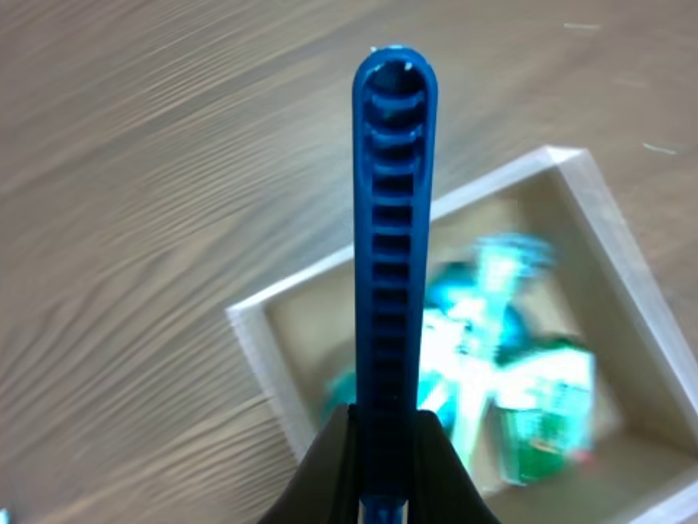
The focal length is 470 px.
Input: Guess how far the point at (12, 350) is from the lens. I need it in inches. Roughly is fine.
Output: 13 inches from the camera.
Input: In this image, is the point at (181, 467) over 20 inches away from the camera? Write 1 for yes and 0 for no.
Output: 0
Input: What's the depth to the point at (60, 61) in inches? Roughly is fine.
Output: I'd estimate 14 inches.
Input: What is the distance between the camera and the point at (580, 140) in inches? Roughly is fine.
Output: The point at (580, 140) sits about 13 inches away.
